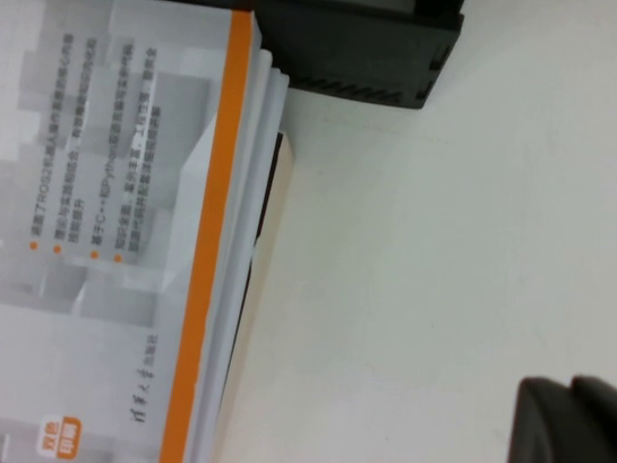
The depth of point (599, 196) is 32.3 cm.
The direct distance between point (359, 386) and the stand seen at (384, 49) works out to 15.1 cm.
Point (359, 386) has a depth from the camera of 31.6 cm.
